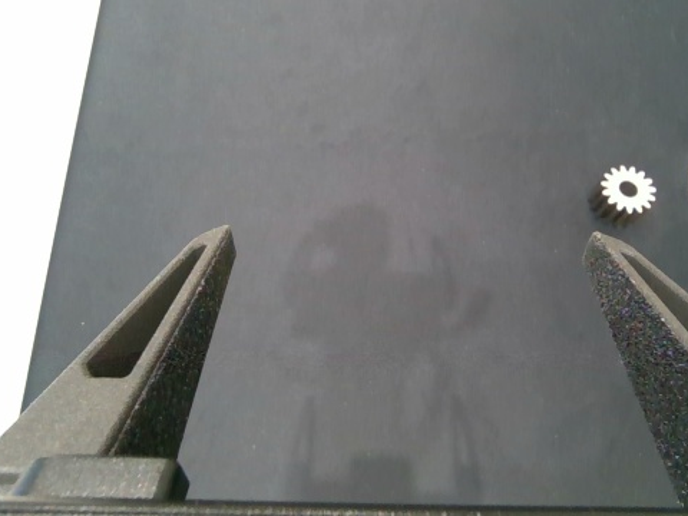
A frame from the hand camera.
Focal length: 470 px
1. Distance of the surface at (x=508, y=261) from the lens? Tell me briefly.
The surface at (x=508, y=261) is at a depth of 36.7 centimeters.
2. How far back from the lens is the surface at (x=644, y=376)? Use a full sentence.
Seen from the camera, the surface at (x=644, y=376) lies at a depth of 9.4 centimeters.
3. How much distance separates the camera from the surface at (x=139, y=142)? Tell me briefly.
The depth at the surface at (x=139, y=142) is 42.7 centimeters.
4. Compute the norm of the vector from the surface at (x=644, y=376) to the surface at (x=139, y=142). Use a full sentence.
As the crow flies, the surface at (x=644, y=376) to the surface at (x=139, y=142) is 43.4 centimeters.
5. Using depth, how far is the surface at (x=105, y=158) from the surface at (x=56, y=52)? Use a full sentence.
Measured point to point, the surface at (x=105, y=158) and the surface at (x=56, y=52) are 14.4 centimeters apart.
6. Guess how far the surface at (x=105, y=158) is from the lens. Use a full sentence.
In this image, the depth of the surface at (x=105, y=158) is roughly 42.3 centimeters.
7. I'd like to know the distance between the surface at (x=508, y=261) and the surface at (x=69, y=88). Use a full sentence.
Between the surface at (x=508, y=261) and the surface at (x=69, y=88), the distance is 43.5 centimeters.
8. the depth at the surface at (x=56, y=52)? Use a full sentence.
The image puts the surface at (x=56, y=52) at a depth of 47.2 centimeters.
